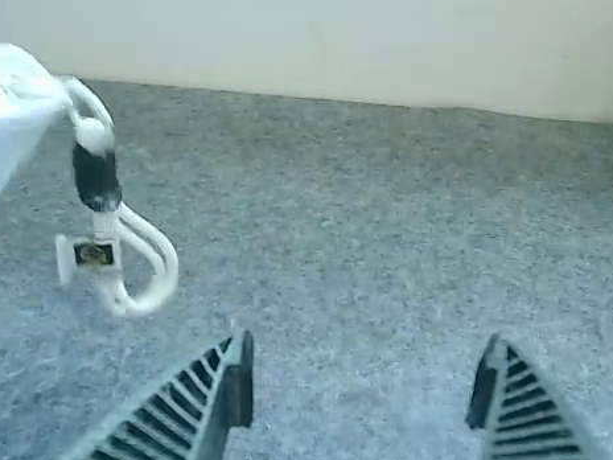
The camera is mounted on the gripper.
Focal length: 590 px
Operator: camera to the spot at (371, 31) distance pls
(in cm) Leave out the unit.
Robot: 50.5
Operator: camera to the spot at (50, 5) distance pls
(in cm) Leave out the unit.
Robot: 49.6
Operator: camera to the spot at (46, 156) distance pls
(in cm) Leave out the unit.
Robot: 44.8
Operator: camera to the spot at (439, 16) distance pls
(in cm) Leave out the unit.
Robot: 49.5
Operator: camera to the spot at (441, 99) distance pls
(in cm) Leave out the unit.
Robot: 54.7
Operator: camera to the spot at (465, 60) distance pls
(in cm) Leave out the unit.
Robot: 52.1
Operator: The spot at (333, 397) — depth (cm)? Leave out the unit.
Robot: 32.0
